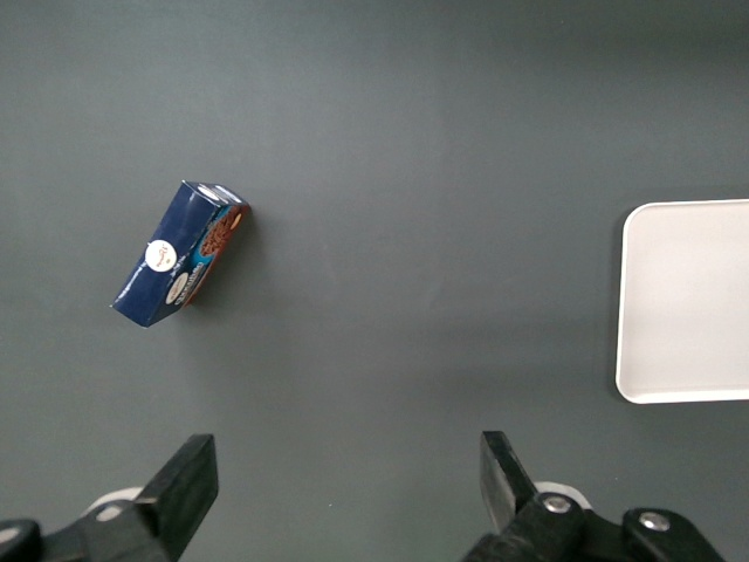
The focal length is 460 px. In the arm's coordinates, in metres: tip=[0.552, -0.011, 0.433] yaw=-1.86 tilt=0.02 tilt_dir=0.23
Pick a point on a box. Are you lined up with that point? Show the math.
Box: pixel (201, 219)
Spot straight below the gripper: (369, 278)
Offset right in the image ≈ -0.164 m
Offset up in the image ≈ 0.077 m
Image right, in the arm's axes = (cos(yaw), sin(yaw)) = (cos(-1.86), sin(-1.86)) = (-0.285, -0.958)
Image up, in the arm's axes = (-sin(yaw), cos(yaw)) = (0.958, -0.285)
Move = offset right · image right + offset up · image up = -0.164 · (-0.285, -0.958) + 0.077 · (0.958, -0.285) = (0.121, 0.135) m
Target = tip + move = (0.552, -0.011) + (0.121, 0.135) = (0.673, 0.124) m
Distance to move = √(0.121² + 0.135²) = 0.181 m
Lined up (within 0.02 m)? 0.181 ≥ 0.02, so no
